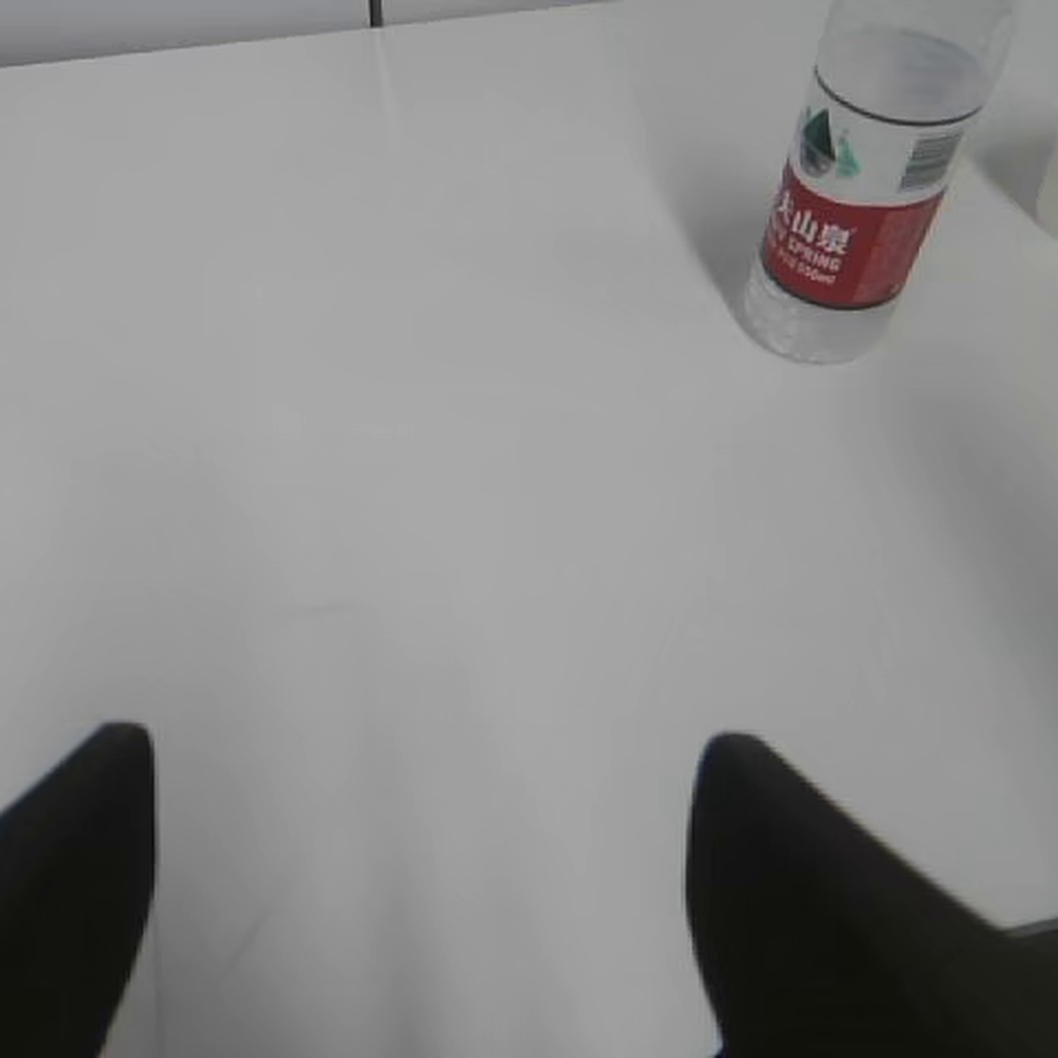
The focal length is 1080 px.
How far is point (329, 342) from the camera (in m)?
0.482
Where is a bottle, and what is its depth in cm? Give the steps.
Location: (909, 67)
Edge pixels: (791, 145), (943, 192)
Apparent size = √((943 - 791)² + (192 - 145)²) = 159 px
True size ≈ 5.7 cm
Depth = focal length × true size / apparent size = 1080 × 5.7 / 159 = 38.7 cm
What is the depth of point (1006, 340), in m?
0.472
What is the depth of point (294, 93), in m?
0.612
